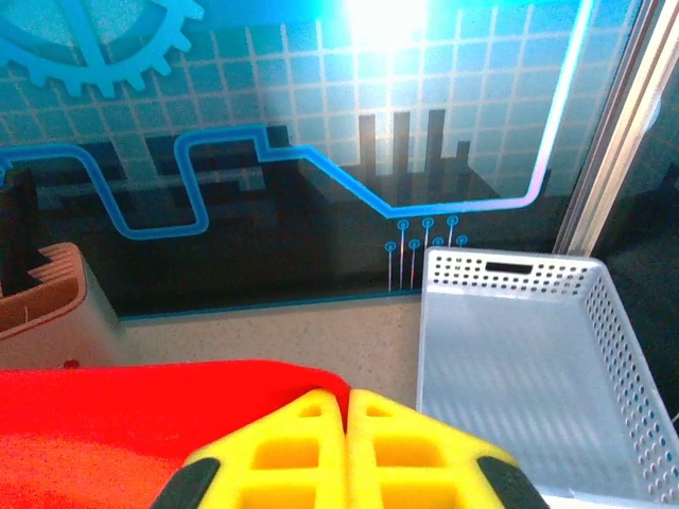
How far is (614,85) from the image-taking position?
48.6 cm

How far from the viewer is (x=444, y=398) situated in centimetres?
52.9

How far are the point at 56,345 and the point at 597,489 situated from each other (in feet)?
1.952

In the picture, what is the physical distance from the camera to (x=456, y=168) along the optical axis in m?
0.555

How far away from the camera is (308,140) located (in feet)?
1.697

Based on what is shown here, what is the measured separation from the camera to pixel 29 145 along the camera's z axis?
49.8 centimetres

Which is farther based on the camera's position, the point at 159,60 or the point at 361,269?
the point at 361,269

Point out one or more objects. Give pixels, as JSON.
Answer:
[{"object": "red t-shirt", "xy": [139, 415]}]

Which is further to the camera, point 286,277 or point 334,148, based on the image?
point 286,277

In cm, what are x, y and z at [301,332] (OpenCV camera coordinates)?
(-6.0, 11.2, 63.0)

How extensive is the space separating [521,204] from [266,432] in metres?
0.604

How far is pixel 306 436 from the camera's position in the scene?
7.1 cm

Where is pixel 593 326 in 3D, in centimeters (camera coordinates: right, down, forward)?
(35.7, 9.5, 58.2)

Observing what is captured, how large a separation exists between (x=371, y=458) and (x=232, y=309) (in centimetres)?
65.2

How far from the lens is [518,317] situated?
0.616 metres

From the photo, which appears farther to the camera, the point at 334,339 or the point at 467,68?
the point at 334,339

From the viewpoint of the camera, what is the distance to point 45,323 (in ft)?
1.340

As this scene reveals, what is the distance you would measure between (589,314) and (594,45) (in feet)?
1.170
